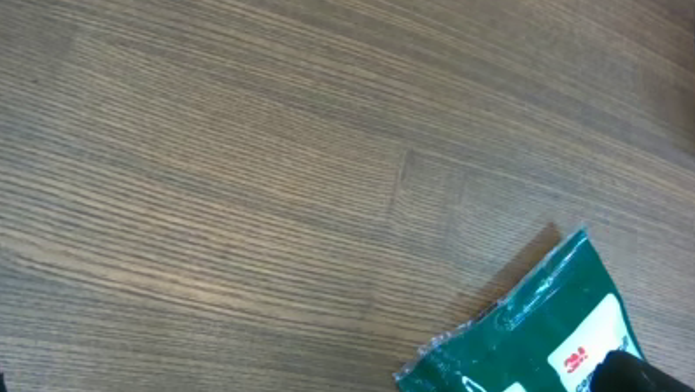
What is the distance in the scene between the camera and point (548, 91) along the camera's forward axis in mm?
338

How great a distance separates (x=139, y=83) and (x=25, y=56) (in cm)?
4.6

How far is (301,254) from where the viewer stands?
0.267 meters

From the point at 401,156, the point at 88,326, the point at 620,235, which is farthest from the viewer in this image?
the point at 620,235

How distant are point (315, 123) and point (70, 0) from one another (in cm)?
12.0

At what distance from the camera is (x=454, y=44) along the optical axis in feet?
1.021

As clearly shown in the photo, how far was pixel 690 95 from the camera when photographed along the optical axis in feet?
1.281

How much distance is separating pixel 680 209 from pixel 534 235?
12.1 centimetres

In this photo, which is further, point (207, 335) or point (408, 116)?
point (408, 116)

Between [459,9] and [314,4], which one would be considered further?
[459,9]

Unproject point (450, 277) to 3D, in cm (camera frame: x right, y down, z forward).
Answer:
(5.3, 4.2, 30.1)

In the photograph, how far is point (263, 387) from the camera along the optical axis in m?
0.255

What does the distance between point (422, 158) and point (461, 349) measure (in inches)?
3.90

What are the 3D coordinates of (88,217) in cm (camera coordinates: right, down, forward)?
(-10.7, 0.9, 22.7)

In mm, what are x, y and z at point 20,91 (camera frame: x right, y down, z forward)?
(-132, -42, 218)

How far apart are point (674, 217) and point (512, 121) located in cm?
13.8

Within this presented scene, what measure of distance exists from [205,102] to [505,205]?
17.1 centimetres

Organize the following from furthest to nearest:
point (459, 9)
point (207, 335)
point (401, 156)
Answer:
point (459, 9) → point (401, 156) → point (207, 335)

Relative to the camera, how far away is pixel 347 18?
284 millimetres

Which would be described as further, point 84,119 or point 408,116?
point 408,116

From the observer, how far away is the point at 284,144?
26.6 centimetres

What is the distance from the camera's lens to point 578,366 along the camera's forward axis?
1.021ft

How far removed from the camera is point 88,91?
23.0cm
